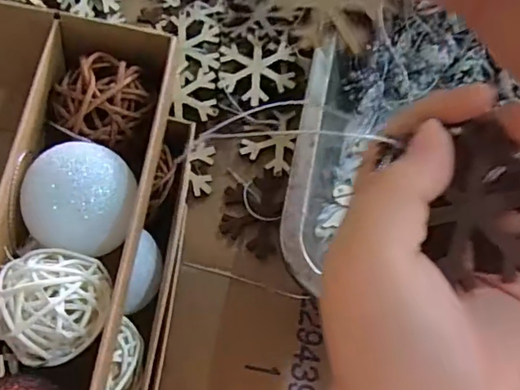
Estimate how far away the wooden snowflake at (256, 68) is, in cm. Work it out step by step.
Edges: (218, 74), (294, 74)
True span ≈ 5.2 cm
Span in the image = 294 − 218 = 76 px
Focal length ≈ 560 px
Depth = focal length × true span ÷ span in the image = 560 × 5.2 ÷ 76 = 38.3 cm
